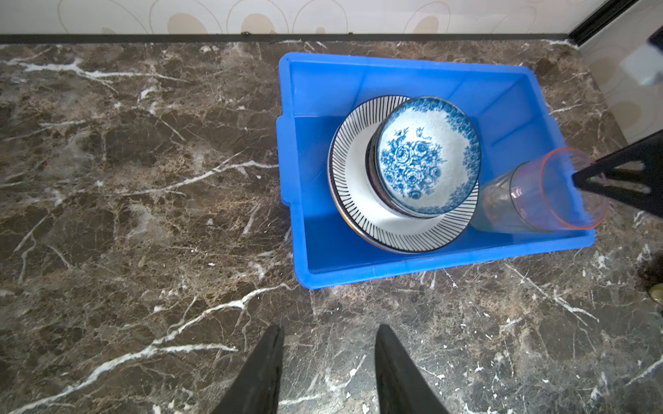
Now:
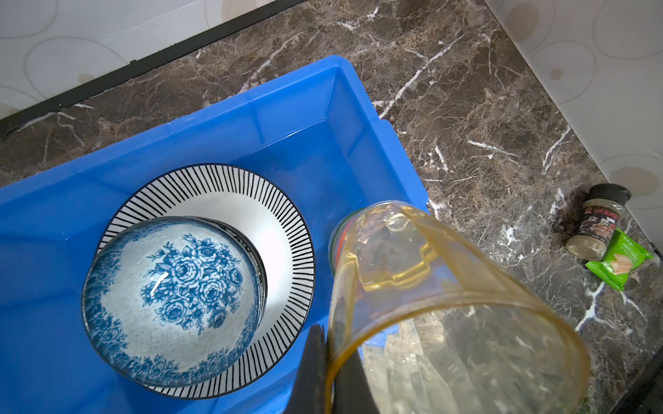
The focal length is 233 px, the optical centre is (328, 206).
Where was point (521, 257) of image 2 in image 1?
[609, 283]
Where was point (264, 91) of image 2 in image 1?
[478, 68]
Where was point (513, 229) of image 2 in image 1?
[604, 257]
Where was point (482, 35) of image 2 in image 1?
[595, 109]
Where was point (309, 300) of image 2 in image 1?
[470, 216]
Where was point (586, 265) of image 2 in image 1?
out of view
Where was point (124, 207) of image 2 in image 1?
[365, 103]
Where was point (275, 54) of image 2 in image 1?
hidden
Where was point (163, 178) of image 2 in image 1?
[391, 97]
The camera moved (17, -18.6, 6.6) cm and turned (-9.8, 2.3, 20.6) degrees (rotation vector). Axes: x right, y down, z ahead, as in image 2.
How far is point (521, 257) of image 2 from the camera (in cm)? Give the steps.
In image 1: (609, 283)
Lens distortion: small
With the camera's turn undone = (609, 283) rotated by (9.8, -2.3, -20.6) degrees = (588, 144)
Disparity in y = 144 − 257 = -113 px
Pixels from centre = 144 − 206 = -62 px
Depth = (focal length × move down − pixels from centre × move ahead) / disparity = (233 × (-18.6) − (-62) × 6.6) / (-113) = (-4333.8 − (-409.2)) / (-113) = -3924.6 / (-113) = 34.7 cm
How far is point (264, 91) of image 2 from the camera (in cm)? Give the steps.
In image 1: (478, 68)
Lens distortion: small, but non-square pixels can throw off triangulation
Depth ≈ 21.7 cm
